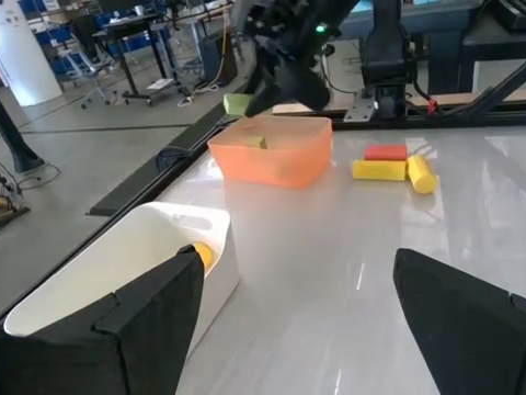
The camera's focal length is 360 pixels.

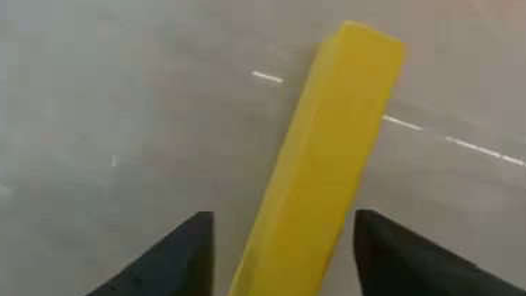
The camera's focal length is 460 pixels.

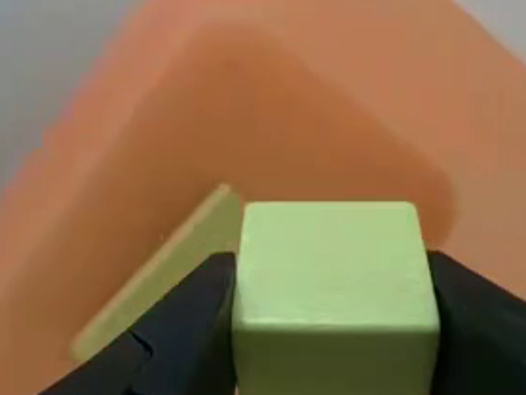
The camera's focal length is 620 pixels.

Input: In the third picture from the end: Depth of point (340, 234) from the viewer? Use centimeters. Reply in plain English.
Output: About 45.3 centimeters.
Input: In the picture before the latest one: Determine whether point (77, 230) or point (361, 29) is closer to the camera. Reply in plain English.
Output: Point (361, 29), it seems.
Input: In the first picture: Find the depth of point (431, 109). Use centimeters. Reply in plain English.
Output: Close to 66.4 centimeters.
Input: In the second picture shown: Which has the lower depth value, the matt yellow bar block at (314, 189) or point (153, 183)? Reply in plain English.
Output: I'd say the matt yellow bar block at (314, 189).
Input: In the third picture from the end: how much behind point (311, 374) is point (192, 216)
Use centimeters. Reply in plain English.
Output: By about 12.2 centimeters.
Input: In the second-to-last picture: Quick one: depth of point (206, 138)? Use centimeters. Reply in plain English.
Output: About 12.8 centimeters.
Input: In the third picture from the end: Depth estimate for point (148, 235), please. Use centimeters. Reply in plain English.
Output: Its depth is about 44.6 centimeters.
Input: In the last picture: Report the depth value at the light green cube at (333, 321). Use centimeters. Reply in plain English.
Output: I'd say 8.5 centimeters.
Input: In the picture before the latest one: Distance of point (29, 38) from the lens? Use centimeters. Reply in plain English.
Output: 12.3 centimeters.
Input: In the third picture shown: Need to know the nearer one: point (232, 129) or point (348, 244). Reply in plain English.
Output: Point (348, 244), it seems.
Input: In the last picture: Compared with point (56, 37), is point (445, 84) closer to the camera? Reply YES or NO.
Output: NO
